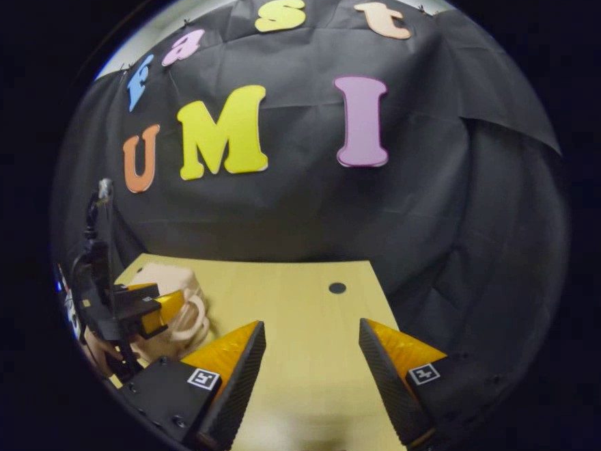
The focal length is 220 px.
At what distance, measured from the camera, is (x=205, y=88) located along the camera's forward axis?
56.6cm

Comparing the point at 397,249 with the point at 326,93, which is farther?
the point at 397,249

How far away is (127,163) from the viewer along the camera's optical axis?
0.659 meters

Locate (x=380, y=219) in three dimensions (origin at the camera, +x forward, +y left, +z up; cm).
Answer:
(73.0, -27.2, 2.7)

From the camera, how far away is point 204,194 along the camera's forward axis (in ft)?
2.386

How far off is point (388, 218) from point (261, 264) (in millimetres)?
494

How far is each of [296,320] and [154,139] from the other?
2.820 ft

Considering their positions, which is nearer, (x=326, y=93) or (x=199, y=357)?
(x=199, y=357)

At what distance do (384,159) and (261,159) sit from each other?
37.9cm

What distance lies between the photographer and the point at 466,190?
67.2cm

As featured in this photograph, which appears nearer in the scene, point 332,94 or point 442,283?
point 332,94

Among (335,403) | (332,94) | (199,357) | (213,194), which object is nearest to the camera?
(199,357)

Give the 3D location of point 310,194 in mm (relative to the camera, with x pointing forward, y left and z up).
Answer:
(705, -31, 113)

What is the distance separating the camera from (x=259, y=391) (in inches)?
12.97

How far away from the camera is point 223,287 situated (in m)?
0.689

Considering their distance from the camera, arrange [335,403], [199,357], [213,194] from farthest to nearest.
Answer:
[213,194]
[335,403]
[199,357]

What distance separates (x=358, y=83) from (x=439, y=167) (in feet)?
1.345

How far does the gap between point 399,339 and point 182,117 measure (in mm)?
853

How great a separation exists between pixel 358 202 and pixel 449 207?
361mm

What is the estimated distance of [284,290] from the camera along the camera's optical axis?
2.212 feet

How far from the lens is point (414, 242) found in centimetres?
75.8

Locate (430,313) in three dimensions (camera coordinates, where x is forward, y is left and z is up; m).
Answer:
(0.880, -0.635, -0.470)

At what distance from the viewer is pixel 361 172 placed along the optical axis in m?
0.667
